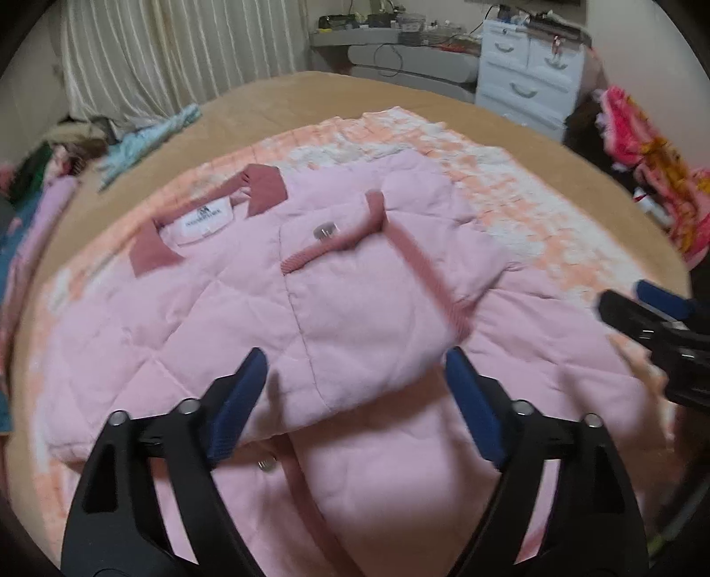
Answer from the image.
Give me the range from the camera to pixel [322, 452]. Roughly 145 mm.
Give me the range from the camera to the pink quilted jacket @ [249, 320]. Roughly 161 mm.
Give me the range from the camera to pixel [372, 55]. Roughly 1400 mm.
